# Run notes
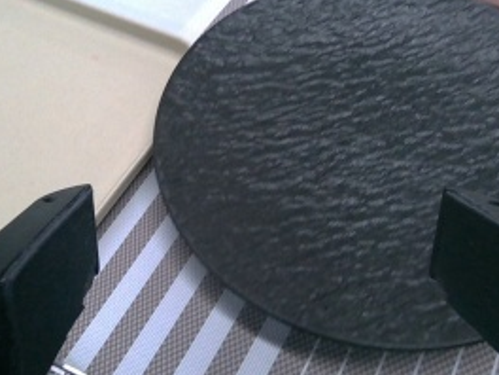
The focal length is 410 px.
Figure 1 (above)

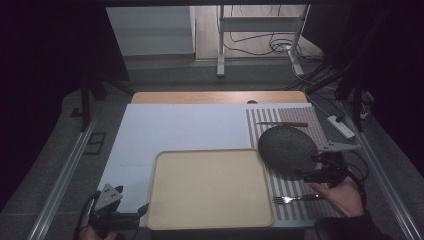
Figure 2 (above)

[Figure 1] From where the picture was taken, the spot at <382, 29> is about 9.4 inches away.
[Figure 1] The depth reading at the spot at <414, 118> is 8.4 inches.
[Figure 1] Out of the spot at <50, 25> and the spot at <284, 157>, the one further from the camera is the spot at <50, 25>.
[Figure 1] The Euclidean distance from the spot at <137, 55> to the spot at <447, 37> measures 7.2 inches.
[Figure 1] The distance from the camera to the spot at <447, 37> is 9.1 inches.
